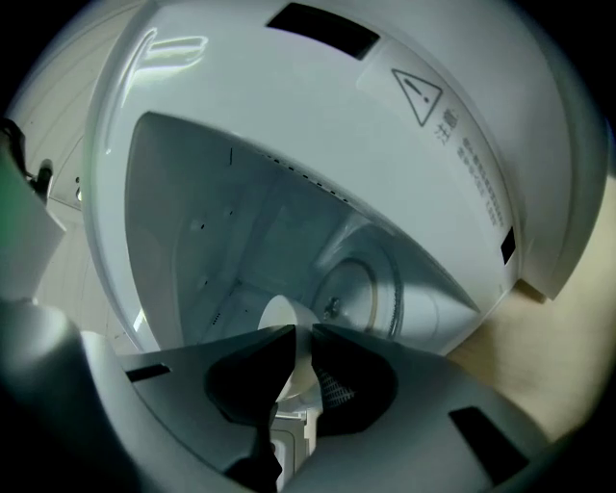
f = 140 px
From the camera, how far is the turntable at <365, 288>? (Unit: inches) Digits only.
6.9
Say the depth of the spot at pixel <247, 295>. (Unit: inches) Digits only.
13.5
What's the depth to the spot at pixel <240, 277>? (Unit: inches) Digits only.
13.6
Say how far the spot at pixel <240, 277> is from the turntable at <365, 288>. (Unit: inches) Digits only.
11.6
